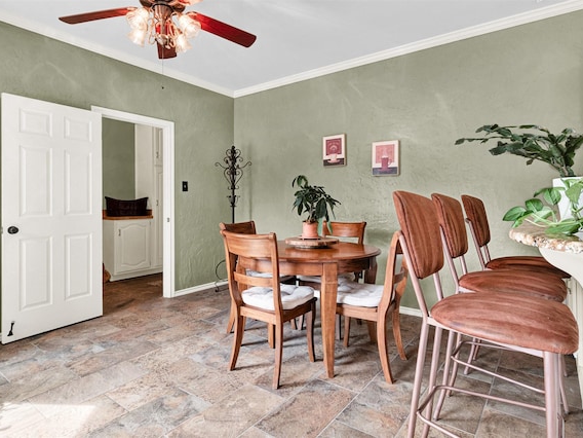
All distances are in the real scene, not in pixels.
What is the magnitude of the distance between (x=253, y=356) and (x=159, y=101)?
295cm

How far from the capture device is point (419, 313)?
3359 millimetres

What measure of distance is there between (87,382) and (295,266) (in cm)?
142

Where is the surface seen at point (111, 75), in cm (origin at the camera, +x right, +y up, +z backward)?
(-181, 143, -341)

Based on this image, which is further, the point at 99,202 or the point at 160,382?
the point at 99,202

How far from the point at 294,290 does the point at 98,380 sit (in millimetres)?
1316

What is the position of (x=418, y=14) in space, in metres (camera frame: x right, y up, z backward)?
(1.03, 1.66, -2.82)

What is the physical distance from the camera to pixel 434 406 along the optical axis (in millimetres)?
1816

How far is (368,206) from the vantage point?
3647 mm

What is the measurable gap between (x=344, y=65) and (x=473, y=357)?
3.02m

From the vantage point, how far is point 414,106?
334cm

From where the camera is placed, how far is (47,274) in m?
2.88

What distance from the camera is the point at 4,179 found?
103 inches

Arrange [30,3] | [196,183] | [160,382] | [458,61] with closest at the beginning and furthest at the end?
[160,382] → [30,3] → [458,61] → [196,183]

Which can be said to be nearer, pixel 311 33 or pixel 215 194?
pixel 311 33

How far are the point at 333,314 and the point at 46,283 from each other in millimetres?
2455

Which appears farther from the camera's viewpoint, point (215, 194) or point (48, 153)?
point (215, 194)

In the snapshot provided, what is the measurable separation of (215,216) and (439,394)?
333 centimetres

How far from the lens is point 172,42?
2.12 m

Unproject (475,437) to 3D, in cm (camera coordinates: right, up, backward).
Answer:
(84, -100, -159)

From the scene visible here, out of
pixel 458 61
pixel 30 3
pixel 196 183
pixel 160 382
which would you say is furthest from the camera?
pixel 196 183

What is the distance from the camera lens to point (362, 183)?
145 inches

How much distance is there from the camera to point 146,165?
17.9 feet
